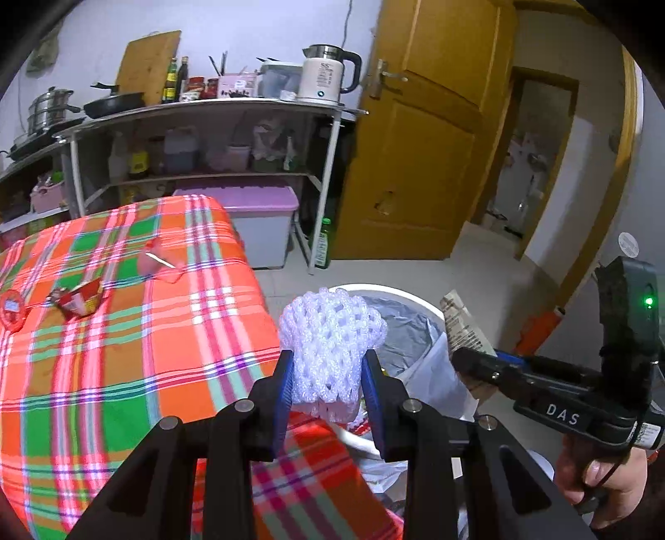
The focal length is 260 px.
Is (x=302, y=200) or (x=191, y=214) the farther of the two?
(x=302, y=200)

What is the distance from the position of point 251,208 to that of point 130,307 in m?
0.763

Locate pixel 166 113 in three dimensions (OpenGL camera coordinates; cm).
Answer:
(-56.5, 61.2, -58.4)

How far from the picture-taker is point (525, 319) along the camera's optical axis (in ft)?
3.964

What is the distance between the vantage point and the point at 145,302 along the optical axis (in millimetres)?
206

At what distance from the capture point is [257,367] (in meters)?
0.185

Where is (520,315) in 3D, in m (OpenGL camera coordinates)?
(1.165, -0.151, -1.236)

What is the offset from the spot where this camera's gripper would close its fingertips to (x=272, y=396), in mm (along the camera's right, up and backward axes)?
(-20, -2, 48)

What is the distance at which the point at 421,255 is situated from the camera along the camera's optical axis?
1.432 metres

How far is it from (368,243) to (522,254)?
1756 millimetres

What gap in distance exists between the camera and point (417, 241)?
1356 mm

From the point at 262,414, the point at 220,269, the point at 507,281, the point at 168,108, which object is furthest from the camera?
the point at 507,281

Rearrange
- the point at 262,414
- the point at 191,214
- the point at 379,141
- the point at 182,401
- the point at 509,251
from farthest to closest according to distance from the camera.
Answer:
the point at 509,251
the point at 379,141
the point at 191,214
the point at 182,401
the point at 262,414

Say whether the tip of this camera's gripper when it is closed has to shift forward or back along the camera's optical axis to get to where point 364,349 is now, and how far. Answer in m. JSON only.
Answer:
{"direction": "back", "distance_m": 0.020}

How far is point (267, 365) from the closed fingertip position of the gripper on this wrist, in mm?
79

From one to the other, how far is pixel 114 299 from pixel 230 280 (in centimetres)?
13.5

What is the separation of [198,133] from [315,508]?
125.7cm

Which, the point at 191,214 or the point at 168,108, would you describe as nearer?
the point at 191,214

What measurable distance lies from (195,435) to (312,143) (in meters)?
1.282

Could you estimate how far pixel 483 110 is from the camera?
88.8cm

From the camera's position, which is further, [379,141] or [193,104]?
[379,141]

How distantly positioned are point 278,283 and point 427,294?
719 mm

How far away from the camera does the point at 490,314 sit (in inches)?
46.53

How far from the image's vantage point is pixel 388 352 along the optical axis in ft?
1.379

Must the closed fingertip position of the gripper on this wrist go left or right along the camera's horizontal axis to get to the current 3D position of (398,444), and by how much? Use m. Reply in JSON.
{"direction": "right", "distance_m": 0.021}

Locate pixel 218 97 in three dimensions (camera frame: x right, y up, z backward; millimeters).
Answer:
(-416, 725, -688)

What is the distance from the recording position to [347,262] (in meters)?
1.287
